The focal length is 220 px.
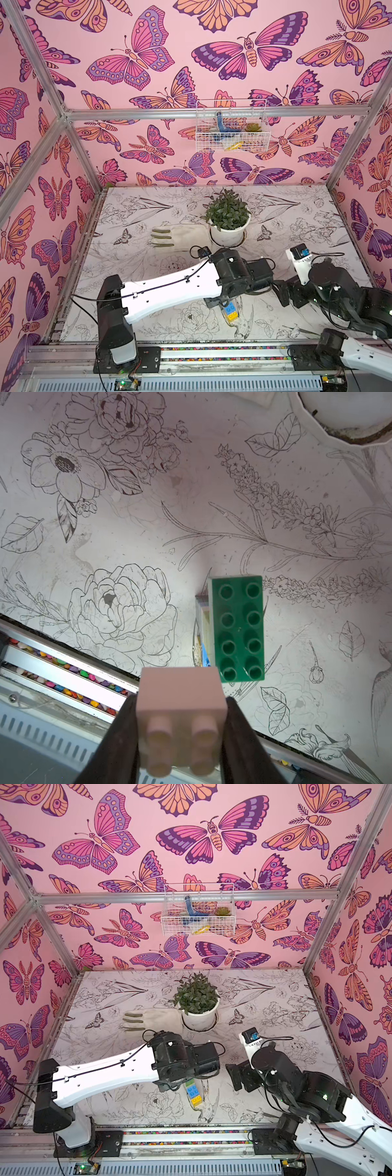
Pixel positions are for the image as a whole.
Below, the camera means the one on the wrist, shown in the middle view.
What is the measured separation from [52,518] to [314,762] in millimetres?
451

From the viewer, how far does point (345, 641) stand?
0.297 m

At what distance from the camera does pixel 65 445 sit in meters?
0.238

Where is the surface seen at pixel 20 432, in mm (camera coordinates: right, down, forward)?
(-198, -165, 232)

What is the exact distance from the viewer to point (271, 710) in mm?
300

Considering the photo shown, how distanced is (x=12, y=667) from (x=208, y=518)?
0.303 m

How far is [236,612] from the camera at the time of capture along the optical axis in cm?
13.7

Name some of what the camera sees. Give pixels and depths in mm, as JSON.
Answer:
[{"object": "white brick", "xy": [181, 728], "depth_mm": 77}]

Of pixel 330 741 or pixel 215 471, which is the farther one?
pixel 330 741

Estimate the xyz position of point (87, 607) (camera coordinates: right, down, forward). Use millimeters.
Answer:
(-135, 22, 262)

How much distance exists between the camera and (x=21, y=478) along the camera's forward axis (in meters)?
0.238

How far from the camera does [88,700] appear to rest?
0.912 feet

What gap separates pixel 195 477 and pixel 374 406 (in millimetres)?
174

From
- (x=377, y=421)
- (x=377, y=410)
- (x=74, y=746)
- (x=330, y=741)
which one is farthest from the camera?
(x=330, y=741)

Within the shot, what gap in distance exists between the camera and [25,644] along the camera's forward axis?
0.854ft

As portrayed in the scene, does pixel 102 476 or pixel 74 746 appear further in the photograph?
pixel 74 746

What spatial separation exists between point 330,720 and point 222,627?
277mm

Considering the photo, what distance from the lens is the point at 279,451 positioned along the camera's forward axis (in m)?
0.260
